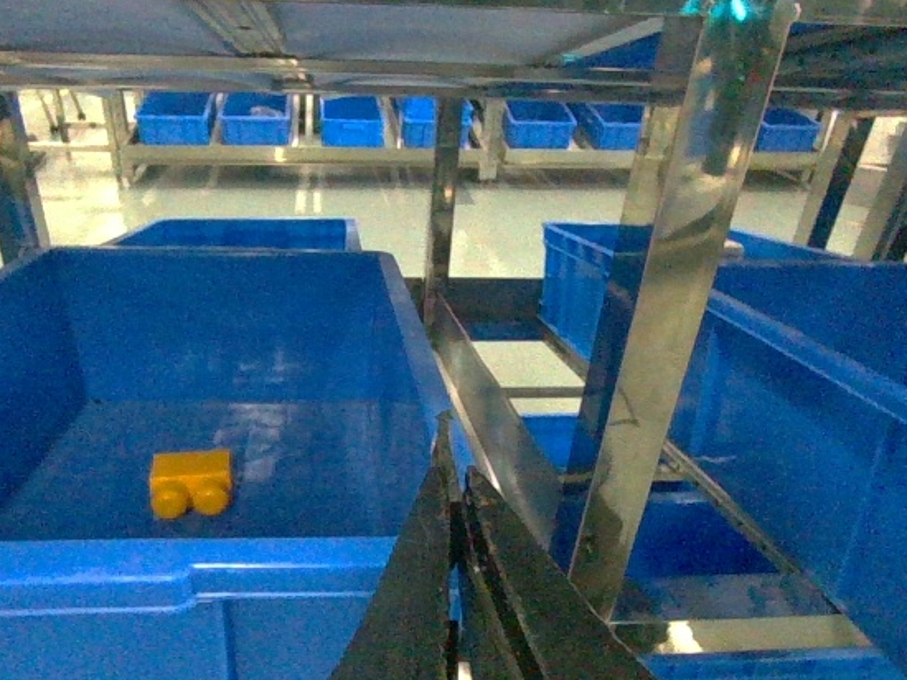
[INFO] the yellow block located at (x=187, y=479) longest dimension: 63 mm.
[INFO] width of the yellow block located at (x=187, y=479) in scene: 45 mm.
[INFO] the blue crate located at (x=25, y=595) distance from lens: 223 mm.
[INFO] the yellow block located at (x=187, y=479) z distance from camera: 531 mm.
